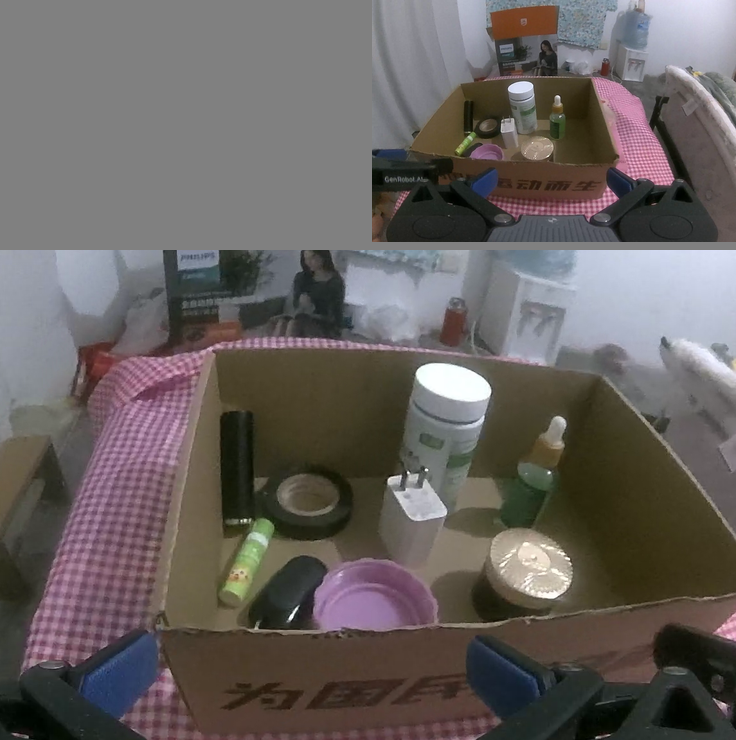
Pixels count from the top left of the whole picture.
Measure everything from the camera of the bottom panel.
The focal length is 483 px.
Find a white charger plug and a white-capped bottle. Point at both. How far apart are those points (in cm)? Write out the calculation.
White charger plug: pixel (411, 513), depth ≈ 28.3 cm
White-capped bottle: pixel (445, 422), depth ≈ 28.3 cm
Offset in the image plane ≈ 6.1 cm
Depth offset = 28.3 − 28.3 = 0.0 cm
Straight-line distance = √(offset in the image plane² + depth offset²) = √(6.1² + 0.0²) = 6.1 cm
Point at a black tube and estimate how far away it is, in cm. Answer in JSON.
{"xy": [235, 468], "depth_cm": 31.5}
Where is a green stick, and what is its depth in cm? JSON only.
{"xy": [247, 559], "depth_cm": 29.1}
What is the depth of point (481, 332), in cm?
167.3
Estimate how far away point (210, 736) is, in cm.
22.7
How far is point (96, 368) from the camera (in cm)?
116.4
